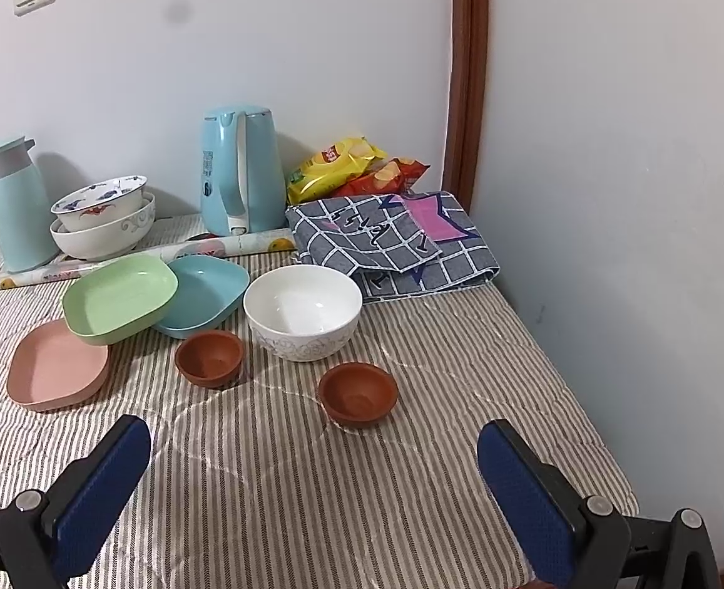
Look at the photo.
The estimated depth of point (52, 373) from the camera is 0.342m.
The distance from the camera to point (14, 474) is 0.232m.
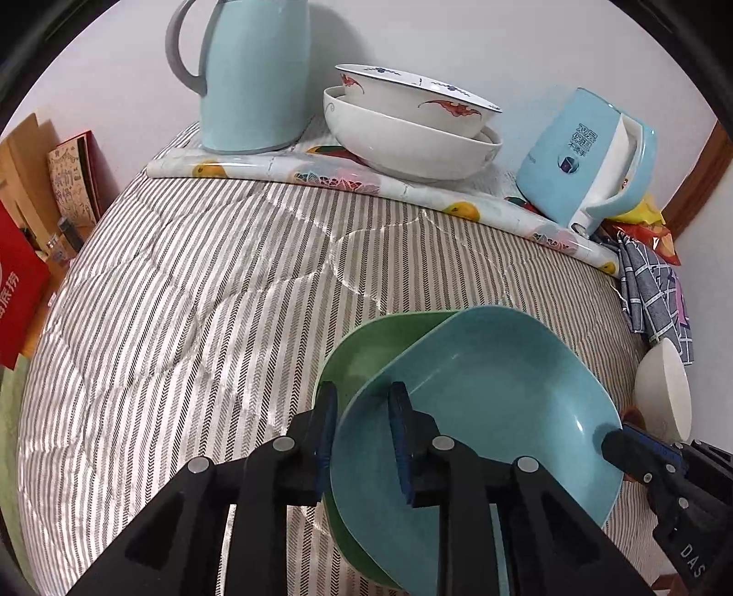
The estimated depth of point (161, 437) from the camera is 0.121m.
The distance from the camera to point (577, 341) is 0.216m.
